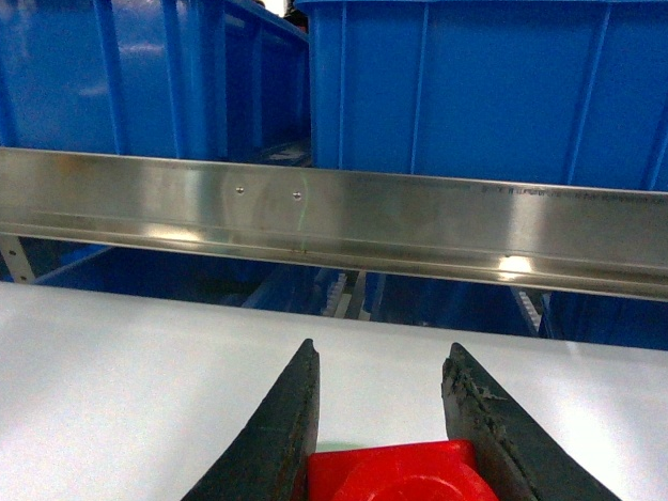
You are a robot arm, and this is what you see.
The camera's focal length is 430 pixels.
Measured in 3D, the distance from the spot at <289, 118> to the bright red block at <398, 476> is 63.2cm.
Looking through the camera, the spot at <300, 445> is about 7.2cm away.
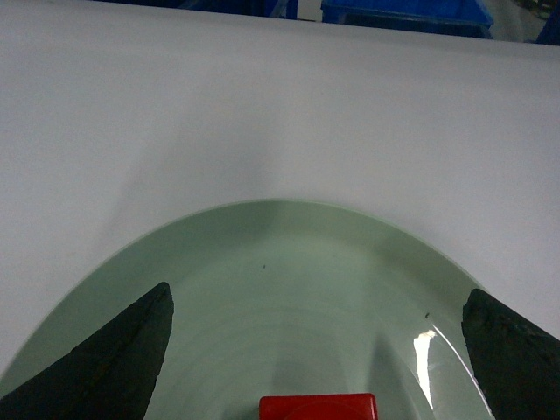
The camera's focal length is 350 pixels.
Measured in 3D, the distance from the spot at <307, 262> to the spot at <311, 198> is 3.8cm.
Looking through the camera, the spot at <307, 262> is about 14.7cm away.
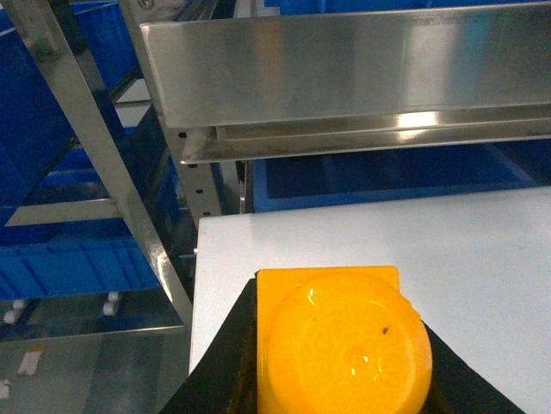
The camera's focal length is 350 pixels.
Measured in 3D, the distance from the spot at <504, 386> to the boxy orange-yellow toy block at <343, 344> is 24.5cm.
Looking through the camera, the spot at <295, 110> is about 24.7cm away.
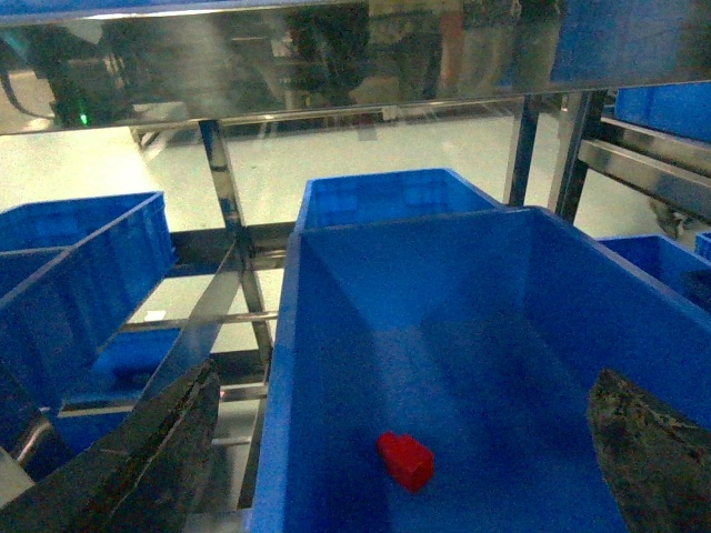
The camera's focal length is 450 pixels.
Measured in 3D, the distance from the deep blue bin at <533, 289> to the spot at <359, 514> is 39.6cm.
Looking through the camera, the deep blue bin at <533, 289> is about 63.4cm away.
